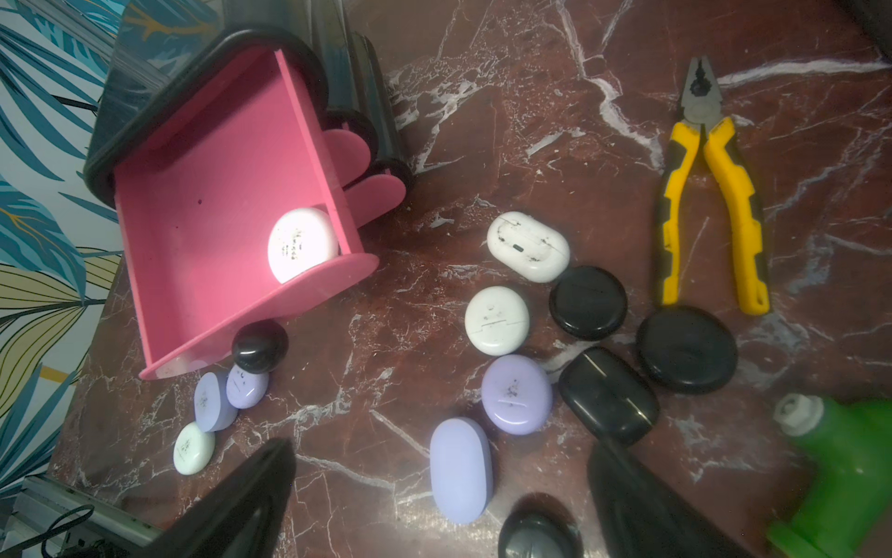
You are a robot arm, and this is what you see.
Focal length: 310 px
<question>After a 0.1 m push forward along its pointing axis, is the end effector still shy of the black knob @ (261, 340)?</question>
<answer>no</answer>
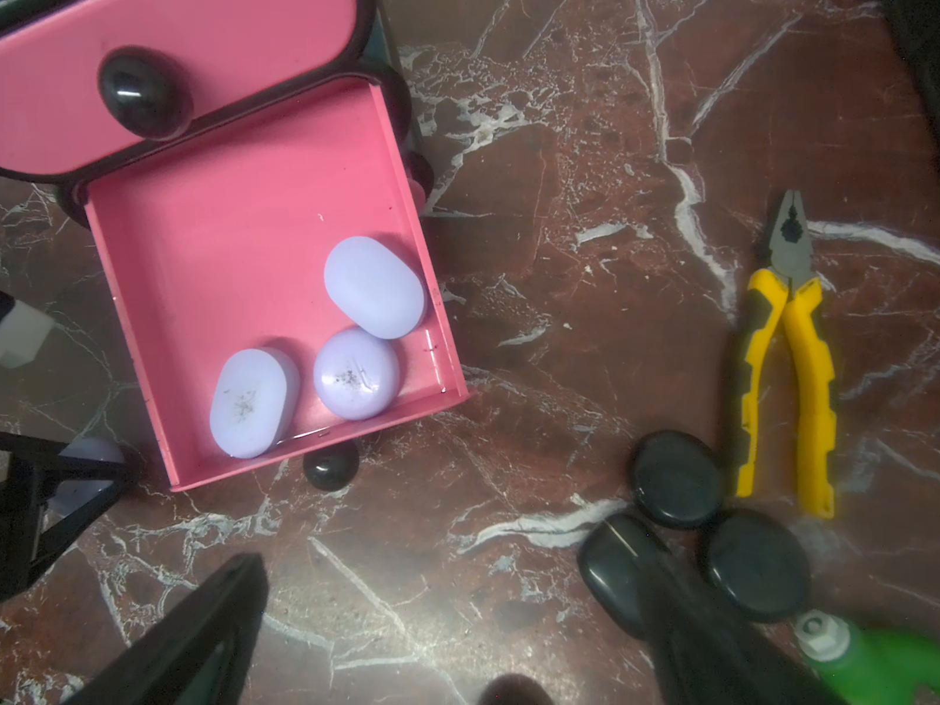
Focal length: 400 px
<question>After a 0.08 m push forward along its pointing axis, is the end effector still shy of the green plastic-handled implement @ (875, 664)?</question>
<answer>no</answer>
